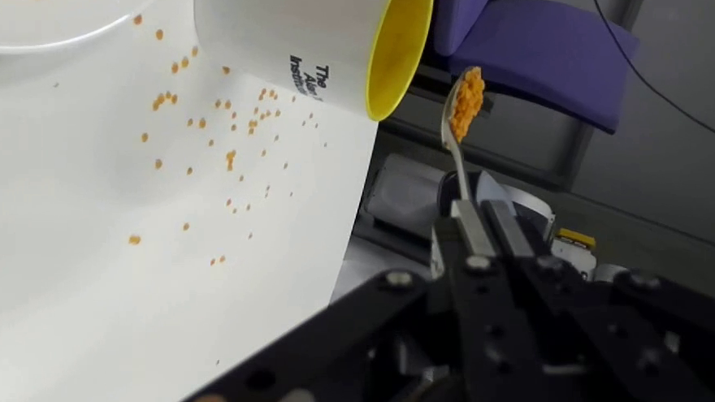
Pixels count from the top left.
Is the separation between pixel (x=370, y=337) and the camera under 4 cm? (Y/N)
N.
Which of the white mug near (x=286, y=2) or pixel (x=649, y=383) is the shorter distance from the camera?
pixel (x=649, y=383)
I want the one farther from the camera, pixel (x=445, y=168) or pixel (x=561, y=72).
pixel (x=445, y=168)
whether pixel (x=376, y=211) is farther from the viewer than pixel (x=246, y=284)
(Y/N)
Y.
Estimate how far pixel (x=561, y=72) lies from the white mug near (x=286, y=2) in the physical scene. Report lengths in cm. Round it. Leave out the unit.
134
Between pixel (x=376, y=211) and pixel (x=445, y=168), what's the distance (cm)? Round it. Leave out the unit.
70
